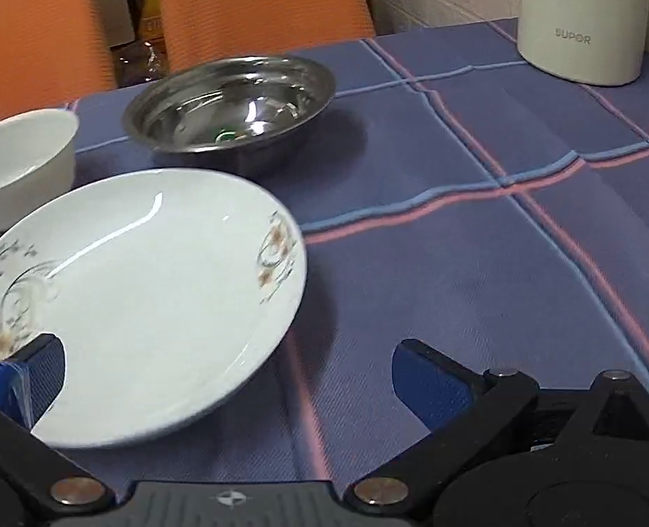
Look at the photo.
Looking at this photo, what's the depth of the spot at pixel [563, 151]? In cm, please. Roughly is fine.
About 32 centimetres from the camera.
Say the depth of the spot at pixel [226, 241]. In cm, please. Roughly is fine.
Close to 27 centimetres.
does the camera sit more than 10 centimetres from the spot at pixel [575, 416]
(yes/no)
No.
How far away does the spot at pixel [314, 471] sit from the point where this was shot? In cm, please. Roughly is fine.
The camera is 19 centimetres from the spot at pixel [314, 471].
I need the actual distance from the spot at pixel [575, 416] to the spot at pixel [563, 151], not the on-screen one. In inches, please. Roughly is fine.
About 11 inches.
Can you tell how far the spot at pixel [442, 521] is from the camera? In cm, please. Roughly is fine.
The spot at pixel [442, 521] sits about 5 centimetres away.
